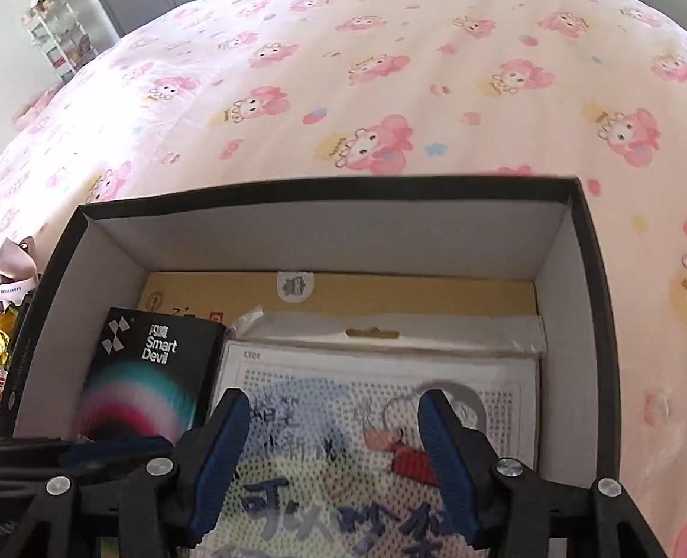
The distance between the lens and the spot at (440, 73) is 37.4 cm.
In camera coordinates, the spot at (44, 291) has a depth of 17.6 cm.
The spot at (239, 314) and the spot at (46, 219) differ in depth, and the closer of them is the spot at (239, 314).
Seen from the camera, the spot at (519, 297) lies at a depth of 19.7 cm.
